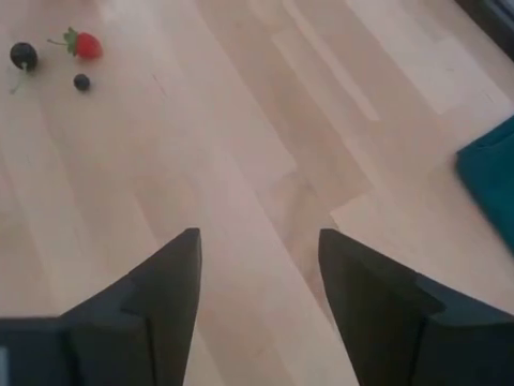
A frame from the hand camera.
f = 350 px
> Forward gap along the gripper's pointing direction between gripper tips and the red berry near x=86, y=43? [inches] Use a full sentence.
The forward distance from the fingertips along the gripper's axis to the red berry near x=86, y=43 is 10.9 in.
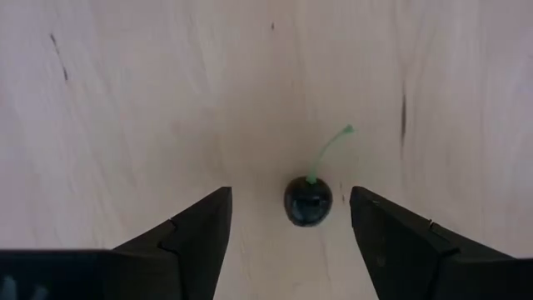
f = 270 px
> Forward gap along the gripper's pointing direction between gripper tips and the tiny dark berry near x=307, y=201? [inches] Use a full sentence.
The forward distance from the fingertips along the gripper's axis to the tiny dark berry near x=307, y=201 is 0.6 in.
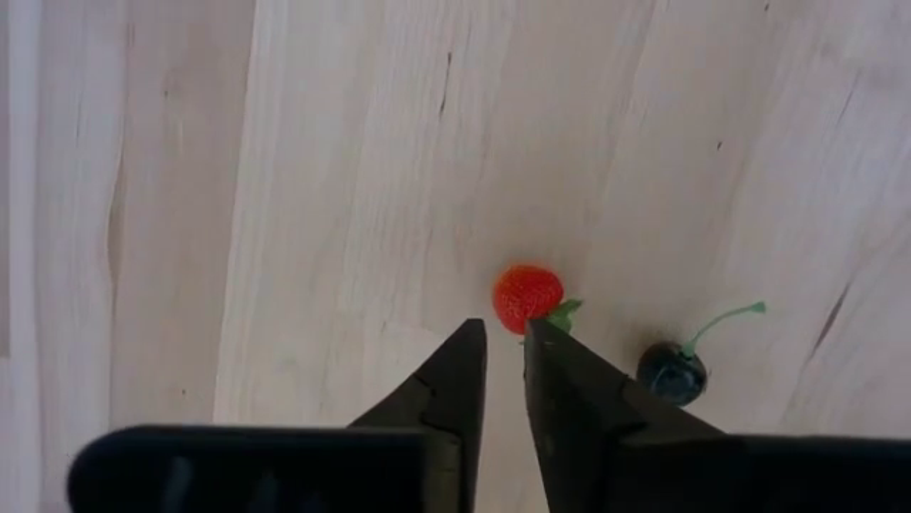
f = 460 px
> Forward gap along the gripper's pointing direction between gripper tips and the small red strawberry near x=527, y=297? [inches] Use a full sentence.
The forward distance from the fingertips along the gripper's axis to the small red strawberry near x=527, y=297 is 2.3 in.
